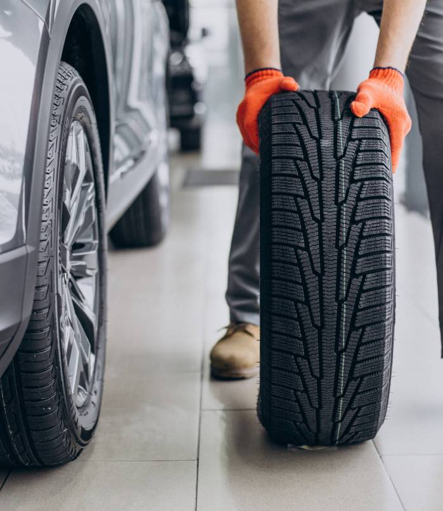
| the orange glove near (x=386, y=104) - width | 0.1m |
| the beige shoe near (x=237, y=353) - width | 0.1m |
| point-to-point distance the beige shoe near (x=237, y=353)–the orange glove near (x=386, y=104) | 0.7m |
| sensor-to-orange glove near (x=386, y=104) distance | 2.0m |
